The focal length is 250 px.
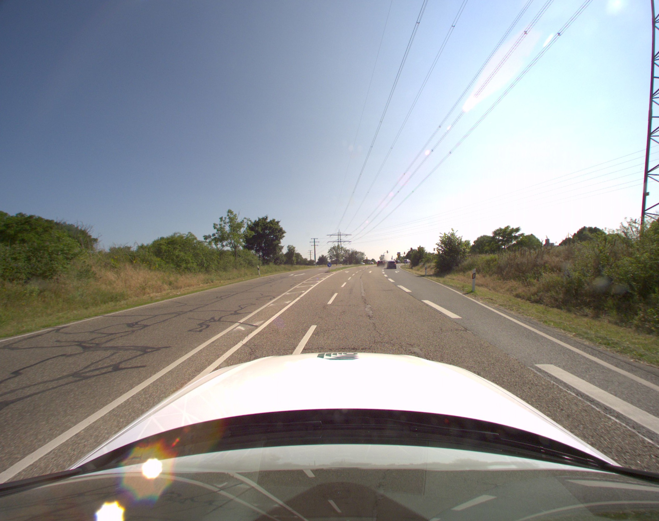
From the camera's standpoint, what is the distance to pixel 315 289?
43.7ft

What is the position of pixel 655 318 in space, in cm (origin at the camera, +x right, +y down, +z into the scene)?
(698, 128, 536)

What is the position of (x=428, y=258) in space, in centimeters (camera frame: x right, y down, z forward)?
(1592, -13, 4143)

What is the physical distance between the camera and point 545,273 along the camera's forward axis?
1073 cm

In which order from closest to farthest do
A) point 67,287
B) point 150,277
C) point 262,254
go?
point 67,287 → point 150,277 → point 262,254

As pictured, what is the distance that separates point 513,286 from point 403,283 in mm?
6025

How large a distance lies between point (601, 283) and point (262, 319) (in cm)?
1050

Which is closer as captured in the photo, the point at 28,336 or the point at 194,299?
the point at 28,336

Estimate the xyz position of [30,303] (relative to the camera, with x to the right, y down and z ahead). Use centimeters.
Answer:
(-1027, 147, 835)

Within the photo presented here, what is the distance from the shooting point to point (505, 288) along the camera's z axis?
12.6 meters

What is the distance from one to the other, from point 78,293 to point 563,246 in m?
22.2

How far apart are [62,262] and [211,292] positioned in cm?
571

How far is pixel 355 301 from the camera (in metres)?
9.36

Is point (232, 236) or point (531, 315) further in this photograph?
point (232, 236)

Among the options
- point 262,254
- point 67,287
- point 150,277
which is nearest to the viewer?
point 67,287

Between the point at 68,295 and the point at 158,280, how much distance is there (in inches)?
204

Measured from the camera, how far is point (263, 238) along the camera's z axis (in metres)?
38.2

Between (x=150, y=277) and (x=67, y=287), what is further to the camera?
(x=150, y=277)

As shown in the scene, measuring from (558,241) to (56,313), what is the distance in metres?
22.4

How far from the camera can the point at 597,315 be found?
6.92 m

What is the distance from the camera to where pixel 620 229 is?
889 centimetres

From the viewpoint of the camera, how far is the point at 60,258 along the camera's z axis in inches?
402

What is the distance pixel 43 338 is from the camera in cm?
516
